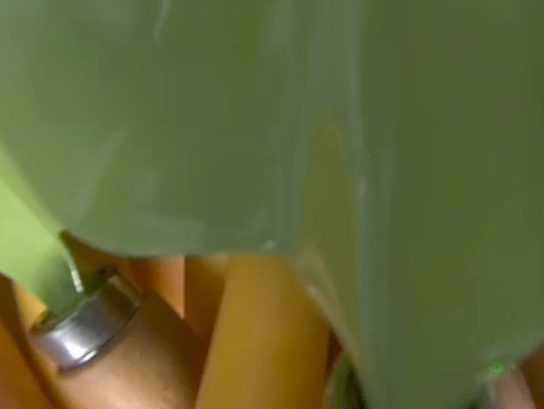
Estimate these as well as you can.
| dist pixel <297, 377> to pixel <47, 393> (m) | 0.06 |
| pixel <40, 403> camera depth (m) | 0.13 |
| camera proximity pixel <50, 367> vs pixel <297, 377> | pixel <297, 377> |
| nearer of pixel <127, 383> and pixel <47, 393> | pixel <127, 383> |
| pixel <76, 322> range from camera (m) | 0.11 |
